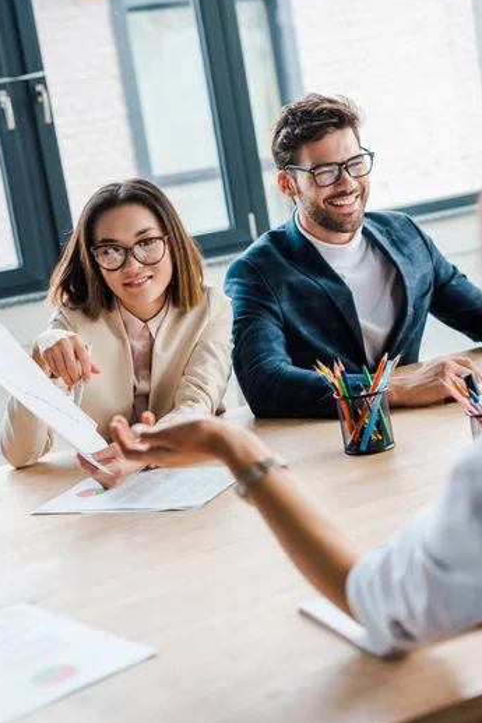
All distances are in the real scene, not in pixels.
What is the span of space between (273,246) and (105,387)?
1.82 feet

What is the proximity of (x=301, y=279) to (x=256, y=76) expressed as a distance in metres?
1.47

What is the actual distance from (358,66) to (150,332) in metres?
1.92

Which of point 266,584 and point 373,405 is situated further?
point 373,405

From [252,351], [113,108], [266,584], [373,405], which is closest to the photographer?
[266,584]

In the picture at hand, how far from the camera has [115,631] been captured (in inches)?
40.6

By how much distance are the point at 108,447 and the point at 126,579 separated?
49cm

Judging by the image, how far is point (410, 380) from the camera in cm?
187

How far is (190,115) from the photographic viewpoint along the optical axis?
340 centimetres

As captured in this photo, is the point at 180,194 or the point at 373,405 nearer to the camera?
the point at 373,405

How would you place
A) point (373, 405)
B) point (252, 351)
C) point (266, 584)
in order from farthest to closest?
1. point (252, 351)
2. point (373, 405)
3. point (266, 584)

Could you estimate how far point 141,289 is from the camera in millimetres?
2038

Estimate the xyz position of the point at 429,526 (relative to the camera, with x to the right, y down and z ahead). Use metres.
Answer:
(0.14, 0.13, 0.76)

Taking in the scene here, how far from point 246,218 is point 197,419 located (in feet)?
8.13

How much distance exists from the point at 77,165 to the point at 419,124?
1315mm

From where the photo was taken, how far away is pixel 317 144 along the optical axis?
2284 millimetres

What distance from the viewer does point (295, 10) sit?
11.6 feet

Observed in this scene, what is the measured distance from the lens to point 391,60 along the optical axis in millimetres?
3672

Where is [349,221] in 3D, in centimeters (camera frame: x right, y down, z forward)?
(25, -32, 230)

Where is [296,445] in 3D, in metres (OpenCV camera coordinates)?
(0.10, 0.14, 1.71)

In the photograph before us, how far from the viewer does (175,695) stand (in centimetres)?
87

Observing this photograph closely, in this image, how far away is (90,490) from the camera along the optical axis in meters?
1.60

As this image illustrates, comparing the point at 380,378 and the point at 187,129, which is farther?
the point at 187,129
